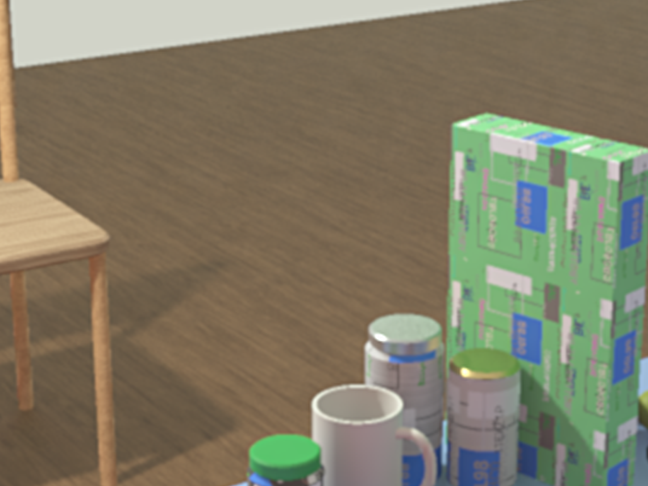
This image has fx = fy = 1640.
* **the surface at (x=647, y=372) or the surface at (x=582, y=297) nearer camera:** The surface at (x=582, y=297).
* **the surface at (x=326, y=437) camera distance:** 5 feet.
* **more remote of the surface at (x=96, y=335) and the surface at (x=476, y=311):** The surface at (x=96, y=335).
